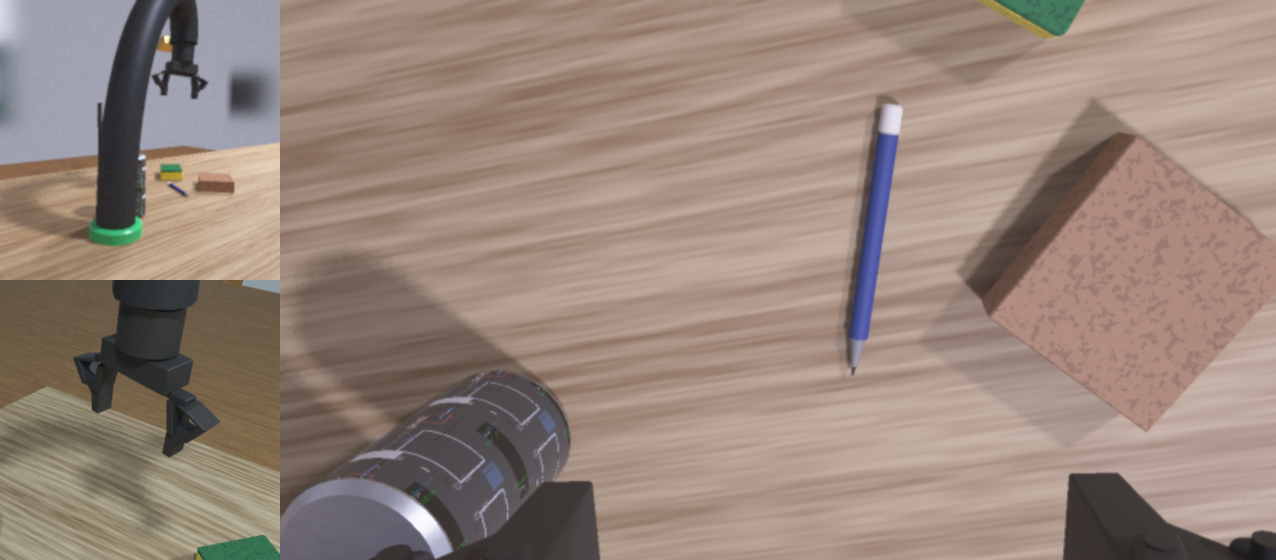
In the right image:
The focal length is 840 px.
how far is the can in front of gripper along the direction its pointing roughly 5.8 in
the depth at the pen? roughly 14.5 in
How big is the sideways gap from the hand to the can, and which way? left by 5.7 in
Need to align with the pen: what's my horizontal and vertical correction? right by 0.8 in, then up by 0.4 in
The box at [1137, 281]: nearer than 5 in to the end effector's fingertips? no
